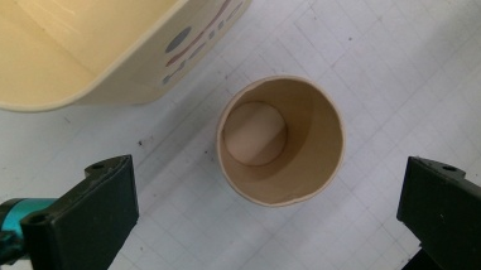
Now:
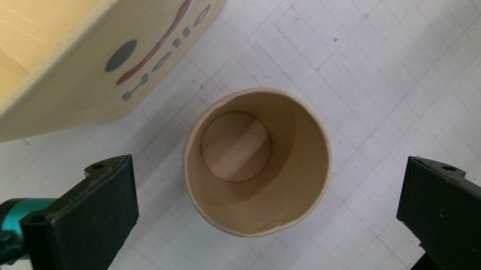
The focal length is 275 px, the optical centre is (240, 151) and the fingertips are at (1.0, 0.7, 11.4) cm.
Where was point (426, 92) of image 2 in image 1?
[433, 91]
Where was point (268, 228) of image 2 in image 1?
[286, 200]
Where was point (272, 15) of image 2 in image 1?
[292, 14]
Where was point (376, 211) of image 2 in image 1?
[382, 201]
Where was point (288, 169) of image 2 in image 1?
[303, 154]
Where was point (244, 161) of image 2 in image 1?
[262, 147]
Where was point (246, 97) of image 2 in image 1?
[272, 84]
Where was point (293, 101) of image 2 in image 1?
[313, 88]
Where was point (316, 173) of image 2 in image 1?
[330, 155]
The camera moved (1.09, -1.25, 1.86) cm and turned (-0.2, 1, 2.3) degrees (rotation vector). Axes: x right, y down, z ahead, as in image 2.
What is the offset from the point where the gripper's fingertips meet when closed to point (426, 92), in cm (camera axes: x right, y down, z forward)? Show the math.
In image 1: (433, 91)
Lens distortion: small
Without the rotation = (433, 91) rotated by (0.2, -1, -2.3) degrees = (424, 83)
Parallax in y = 83 - 92 = -9 px, too small to triangulate
Depth ≈ 23.3 cm
Right of the camera = (x - centre x) × depth / focal length = (426 - 240) × 23.3 / 275 = 15.8 cm
Down from the camera = (y - centre y) × depth / focal length = (92 - 151) × 23.3 / 275 = -5.0 cm
From the fingertips = (right, down, depth) - fingertips = (15.8, -5.0, 23.3) - (1.0, 0.7, 11.4) = (14.8, -5.7, 11.9) cm
If I closed now, would that point be between the fingertips? no
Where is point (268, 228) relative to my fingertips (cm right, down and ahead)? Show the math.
In image 1: (286, 200)
Lens distortion: small
Without the rotation = (286, 200) rotated by (0.2, -1, -2.3) degrees = (283, 197)
Parallax in y = 197 - 228 = -31 px
Pixels from centre = 197 - 151 = 46 px
Depth = (focal length × move down - pixels from centre × move ahead) / parallax = (275 × (-1.25) - 46 × 1.86) / (-31) = (-343.75 - 85.56) / (-31) = -429.31 / (-31) = 13.8 cm
Right of the camera = (x - centre x) × depth / focal length = (268 - 240) × 13.8 / 275 = 1.4 cm
Down from the camera = (y - centre y) × depth / focal length = (228 - 151) × 13.8 / 275 = 3.9 cm
From the fingertips = (right, down, depth) - fingertips = (1.4, 3.9, 13.8) - (1.0, 0.7, 11.4) = (0.4, 3.2, 2.4) cm
If I closed now, would that point be between the fingertips? no
